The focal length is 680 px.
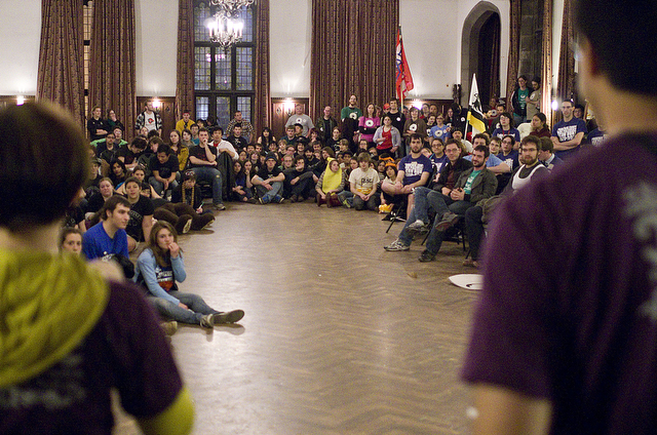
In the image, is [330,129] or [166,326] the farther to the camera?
[330,129]

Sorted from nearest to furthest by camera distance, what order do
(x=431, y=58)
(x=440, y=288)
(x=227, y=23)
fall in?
(x=440, y=288) < (x=227, y=23) < (x=431, y=58)

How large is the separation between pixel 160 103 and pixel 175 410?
18.0 meters

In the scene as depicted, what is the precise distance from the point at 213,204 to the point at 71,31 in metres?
8.58

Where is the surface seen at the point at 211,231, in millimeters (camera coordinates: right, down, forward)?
(-1572, 187, 9211)

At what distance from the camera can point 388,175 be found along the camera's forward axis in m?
11.7

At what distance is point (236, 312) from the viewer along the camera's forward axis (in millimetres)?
4703

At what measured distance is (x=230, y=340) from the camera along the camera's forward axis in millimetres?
4387

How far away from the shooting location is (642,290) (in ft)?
2.53

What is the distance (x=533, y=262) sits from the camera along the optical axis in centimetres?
78

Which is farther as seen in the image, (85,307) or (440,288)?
(440,288)

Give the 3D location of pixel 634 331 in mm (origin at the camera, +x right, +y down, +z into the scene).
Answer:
(349, 131, 778)

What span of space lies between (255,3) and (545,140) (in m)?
12.9

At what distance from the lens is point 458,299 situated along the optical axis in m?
5.50

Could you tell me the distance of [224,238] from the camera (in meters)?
8.55

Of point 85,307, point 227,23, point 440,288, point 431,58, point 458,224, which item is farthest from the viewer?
point 431,58

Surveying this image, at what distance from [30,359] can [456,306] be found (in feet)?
15.0

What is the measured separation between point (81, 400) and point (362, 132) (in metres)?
14.1

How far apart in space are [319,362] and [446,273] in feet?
9.51

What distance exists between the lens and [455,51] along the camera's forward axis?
60.3 feet

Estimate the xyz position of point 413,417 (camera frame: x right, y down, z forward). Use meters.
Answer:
(0.39, 0.91, 3.12)

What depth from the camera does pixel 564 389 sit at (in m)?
0.83

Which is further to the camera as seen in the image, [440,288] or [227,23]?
[227,23]
